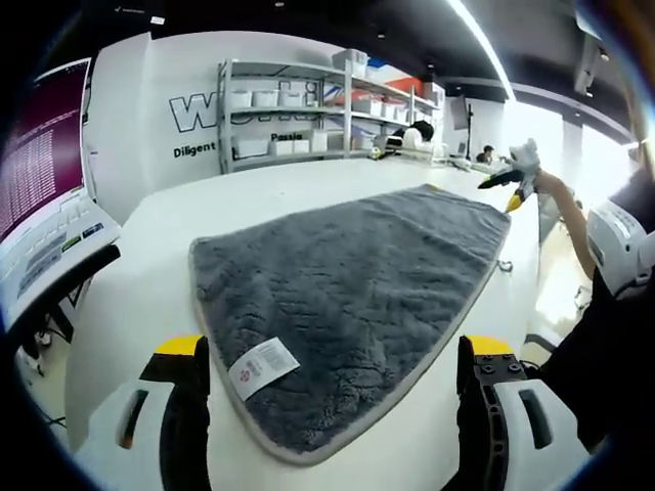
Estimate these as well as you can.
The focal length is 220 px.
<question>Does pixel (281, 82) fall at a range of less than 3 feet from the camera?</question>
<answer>no</answer>
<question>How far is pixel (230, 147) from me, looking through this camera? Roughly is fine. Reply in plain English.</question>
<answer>Close to 6 feet.</answer>
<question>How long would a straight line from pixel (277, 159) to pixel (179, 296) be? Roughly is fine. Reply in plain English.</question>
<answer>That's roughly 8 feet.</answer>
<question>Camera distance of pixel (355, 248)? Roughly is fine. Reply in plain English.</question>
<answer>I'd say 1 foot.</answer>
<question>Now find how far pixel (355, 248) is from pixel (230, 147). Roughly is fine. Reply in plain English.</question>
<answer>Best guess: 7 feet.</answer>
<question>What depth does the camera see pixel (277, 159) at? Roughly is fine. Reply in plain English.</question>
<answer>It's 8 feet away.</answer>
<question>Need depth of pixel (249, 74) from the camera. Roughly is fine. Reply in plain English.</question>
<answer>Roughly 6 feet.</answer>
